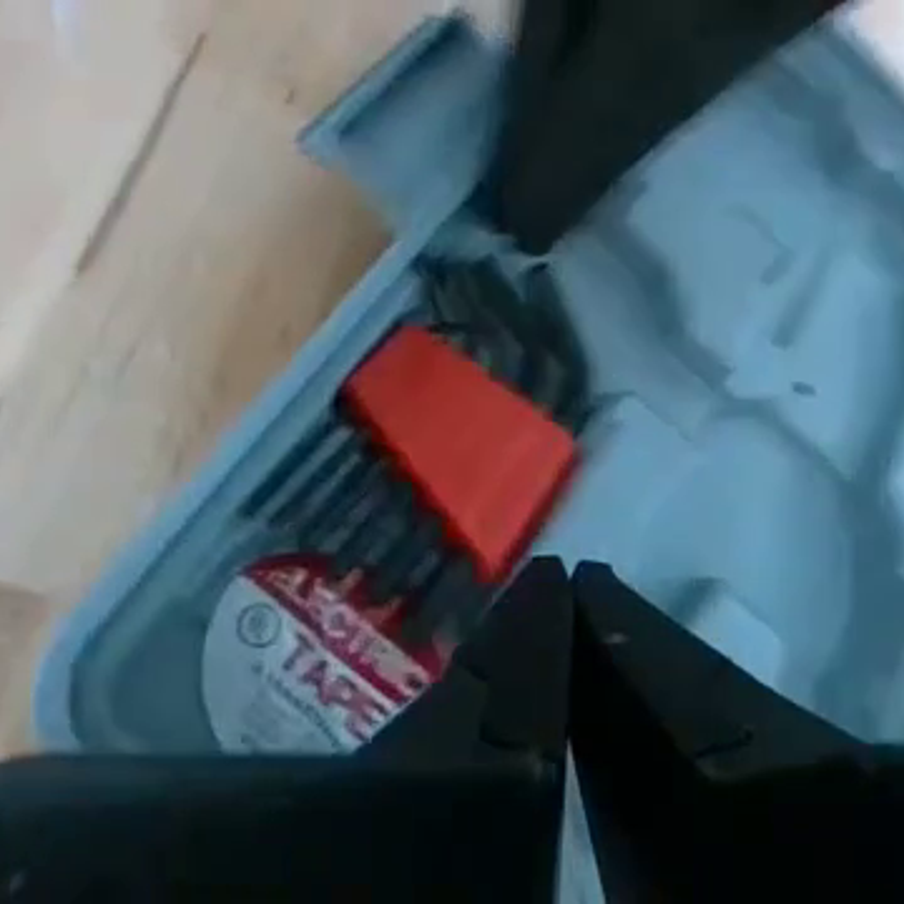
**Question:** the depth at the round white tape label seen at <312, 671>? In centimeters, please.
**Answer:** 11.0 centimeters

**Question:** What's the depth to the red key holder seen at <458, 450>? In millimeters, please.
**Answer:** 121 millimeters

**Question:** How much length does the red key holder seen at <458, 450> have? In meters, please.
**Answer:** 0.037 meters

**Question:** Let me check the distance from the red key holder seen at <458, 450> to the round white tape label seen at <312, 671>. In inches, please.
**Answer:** 1.5 inches

